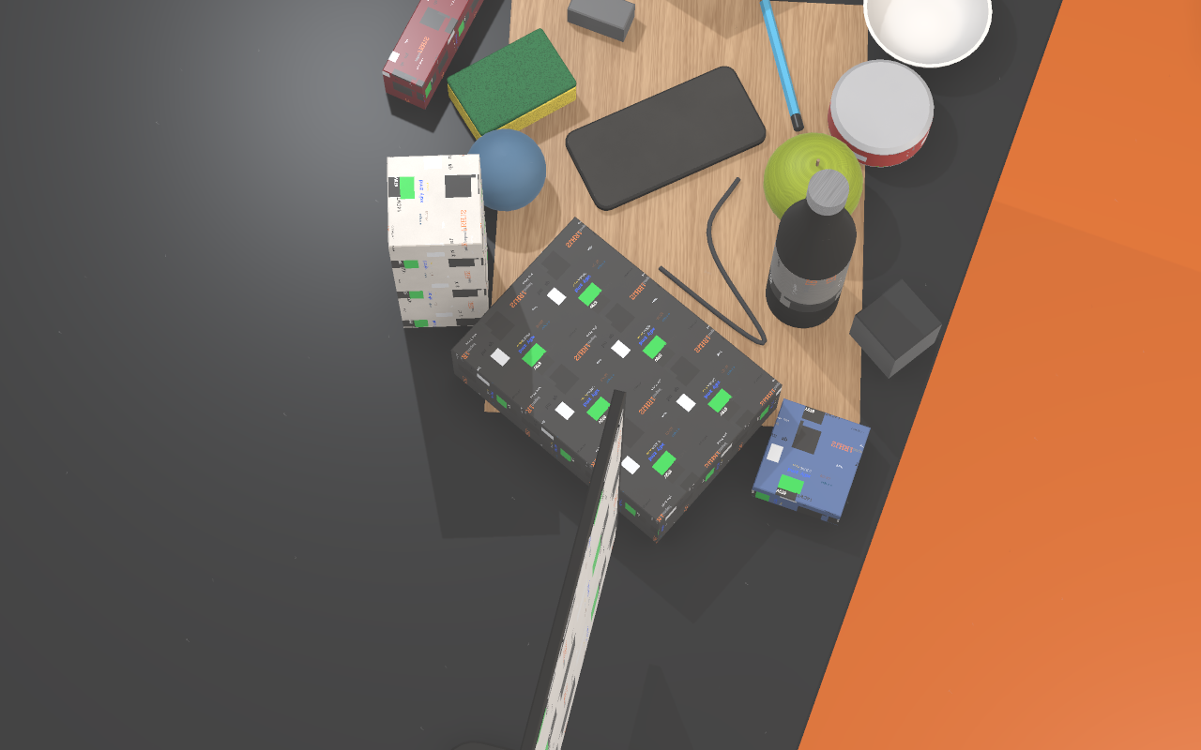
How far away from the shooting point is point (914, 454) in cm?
295.8

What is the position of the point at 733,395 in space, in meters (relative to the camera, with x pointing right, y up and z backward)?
(0.103, -0.016, -2.043)

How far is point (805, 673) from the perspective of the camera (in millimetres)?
2041

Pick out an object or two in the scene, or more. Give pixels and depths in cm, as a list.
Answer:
- sponge (512,86): 215.3 cm
- cube (895,328): 207.6 cm

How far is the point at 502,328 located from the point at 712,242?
0.204m

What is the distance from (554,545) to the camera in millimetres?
2070

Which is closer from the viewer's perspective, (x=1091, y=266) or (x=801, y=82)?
(x=801, y=82)

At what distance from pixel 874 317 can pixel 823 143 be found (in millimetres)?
147

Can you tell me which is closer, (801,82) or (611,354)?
(611,354)

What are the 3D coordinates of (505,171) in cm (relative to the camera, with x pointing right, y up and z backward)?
(-7.6, 16.3, -209.8)

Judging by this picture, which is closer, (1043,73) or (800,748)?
(800,748)

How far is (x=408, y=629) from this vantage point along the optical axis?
2.049 metres

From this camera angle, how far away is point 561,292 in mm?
2067

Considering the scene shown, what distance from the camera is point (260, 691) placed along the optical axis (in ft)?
6.668

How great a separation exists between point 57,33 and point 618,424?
2.562 ft

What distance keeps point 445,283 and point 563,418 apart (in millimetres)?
139

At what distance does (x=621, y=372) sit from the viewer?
2048 mm

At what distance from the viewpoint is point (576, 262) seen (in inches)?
81.70
